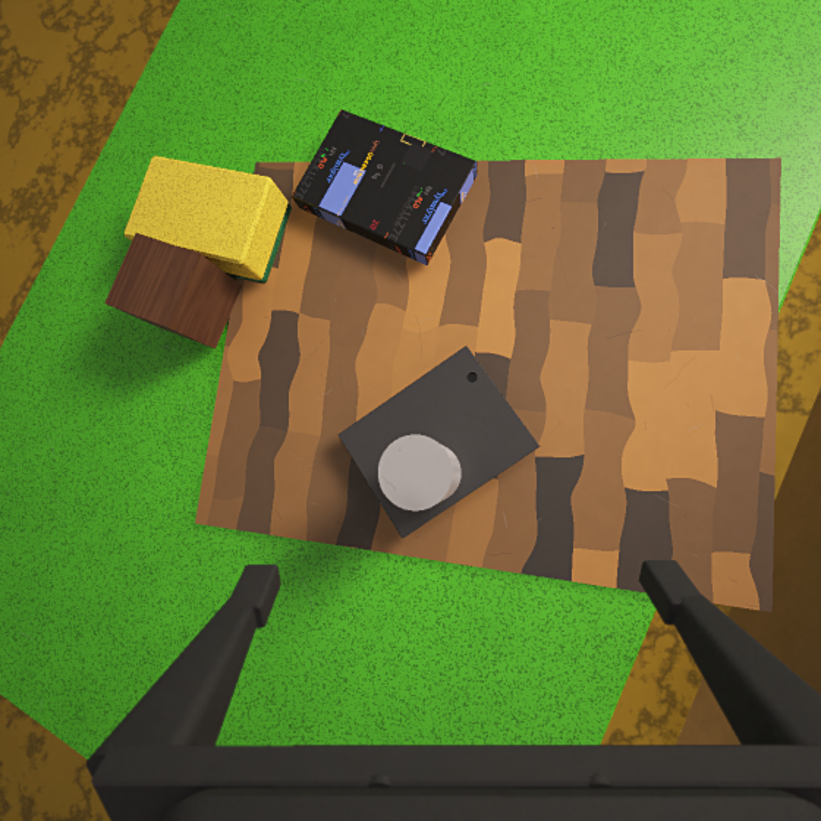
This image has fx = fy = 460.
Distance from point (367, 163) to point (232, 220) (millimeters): 103 mm
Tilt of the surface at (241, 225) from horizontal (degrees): 0 deg
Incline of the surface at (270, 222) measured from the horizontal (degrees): 90 deg
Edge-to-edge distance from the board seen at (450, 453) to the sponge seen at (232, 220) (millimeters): 132 mm
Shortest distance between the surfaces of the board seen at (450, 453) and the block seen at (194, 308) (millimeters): 123 mm
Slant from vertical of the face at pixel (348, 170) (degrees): 90 deg
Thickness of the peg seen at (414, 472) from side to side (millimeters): 37 mm
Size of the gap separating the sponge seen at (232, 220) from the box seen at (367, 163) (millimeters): 6 mm
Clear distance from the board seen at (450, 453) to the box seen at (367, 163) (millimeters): 69 mm
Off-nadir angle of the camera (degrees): 13 deg
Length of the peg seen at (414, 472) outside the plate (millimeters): 69 mm
